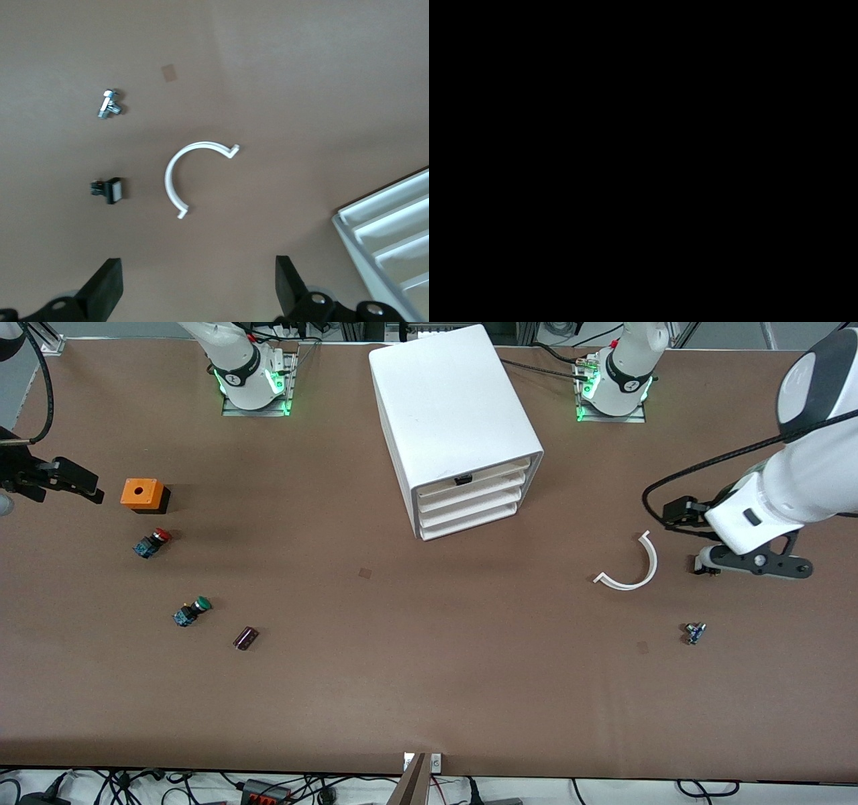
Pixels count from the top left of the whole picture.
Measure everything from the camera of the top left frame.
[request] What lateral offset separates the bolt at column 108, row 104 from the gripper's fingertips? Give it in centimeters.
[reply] For the bolt at column 108, row 104: 19.7 centimeters to the left.
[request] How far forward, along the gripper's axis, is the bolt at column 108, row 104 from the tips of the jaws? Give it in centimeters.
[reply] Looks like 34.7 centimeters.
